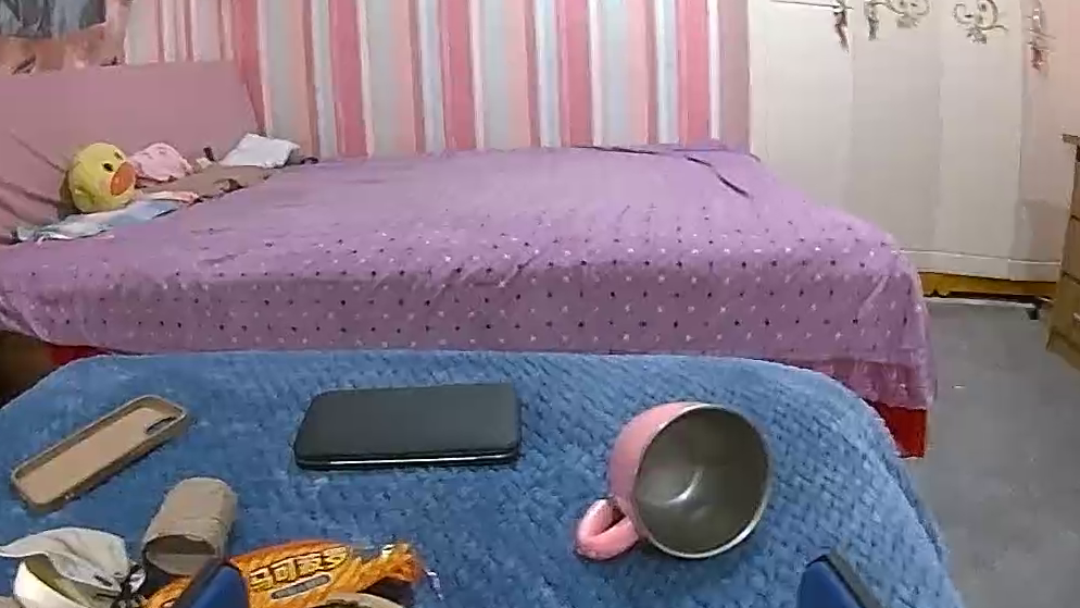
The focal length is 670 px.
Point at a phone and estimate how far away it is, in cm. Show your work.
Pixel: (375, 427)
Edges: (299, 430), (520, 422)
Span in the image = sqrt((520 - 299)^2 + (430 - 422)^2) = 221 px
Actual span: about 15.4 cm
Depth = focal length * actual span / span in the image = 670 * 15.4 / 221 = 46.7 cm
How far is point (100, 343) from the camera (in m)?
1.20
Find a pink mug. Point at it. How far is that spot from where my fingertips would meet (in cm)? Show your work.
Where the fingertips would meet: at (524, 549), depth: about 12.9 cm
Pink mug: at (689, 467), depth: about 35.6 cm
Ahead = object depth - fingertip depth = 35.6 - 12.9 = 22.7 cm
Right of the fingertips: about 9.2 cm
Down from the fingertips: about 1.9 cm
Distance = sqrt(ahead^2 + right^2 + down^2) = sqrt(22.7^2 + 9.2^2 + 1.9^2) = 24.6 cm
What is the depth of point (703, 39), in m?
2.61
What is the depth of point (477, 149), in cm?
291.9
